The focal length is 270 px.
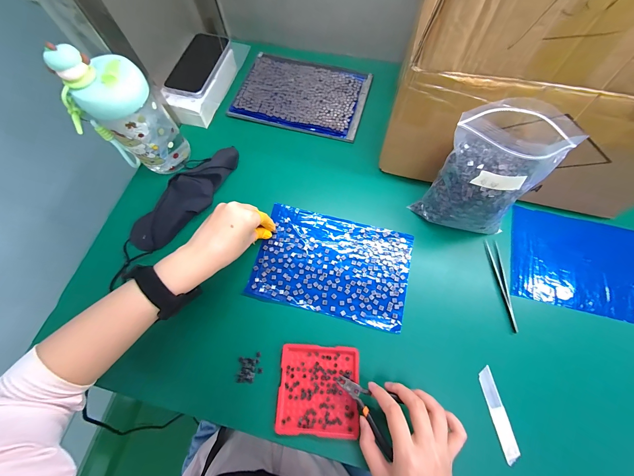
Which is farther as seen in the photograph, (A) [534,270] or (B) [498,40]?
(A) [534,270]

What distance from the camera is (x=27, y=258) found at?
2.233 ft

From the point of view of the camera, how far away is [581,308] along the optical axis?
0.381m

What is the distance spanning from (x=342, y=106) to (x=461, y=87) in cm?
25.7

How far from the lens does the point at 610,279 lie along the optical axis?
39.5 cm

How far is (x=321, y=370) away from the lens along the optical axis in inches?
13.98

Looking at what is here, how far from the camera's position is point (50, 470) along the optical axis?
21.0cm

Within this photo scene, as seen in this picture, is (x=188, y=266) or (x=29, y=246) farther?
(x=29, y=246)

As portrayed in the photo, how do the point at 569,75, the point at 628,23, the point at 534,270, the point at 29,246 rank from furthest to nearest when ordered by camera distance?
the point at 29,246 → the point at 534,270 → the point at 569,75 → the point at 628,23

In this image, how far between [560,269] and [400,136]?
310 mm

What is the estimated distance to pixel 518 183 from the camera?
0.300 metres

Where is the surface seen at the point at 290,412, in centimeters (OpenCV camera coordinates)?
(-3.3, 22.0, 33.8)

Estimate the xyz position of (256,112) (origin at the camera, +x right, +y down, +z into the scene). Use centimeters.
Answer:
(-11.6, -24.1, 51.7)

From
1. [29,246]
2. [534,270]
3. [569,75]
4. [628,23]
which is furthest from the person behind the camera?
[29,246]

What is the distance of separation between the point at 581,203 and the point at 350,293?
39.7 cm

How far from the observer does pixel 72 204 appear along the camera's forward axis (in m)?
0.723

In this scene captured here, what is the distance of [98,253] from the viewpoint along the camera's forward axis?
442mm

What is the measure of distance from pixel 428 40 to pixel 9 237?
919 millimetres

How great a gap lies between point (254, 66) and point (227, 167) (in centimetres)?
26.2

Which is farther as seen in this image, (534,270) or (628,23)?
(534,270)

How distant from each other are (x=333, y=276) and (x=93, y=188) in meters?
0.766

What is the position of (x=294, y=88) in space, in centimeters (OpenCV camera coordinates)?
(-4.6, -30.0, 53.9)

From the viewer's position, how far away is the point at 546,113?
307 mm
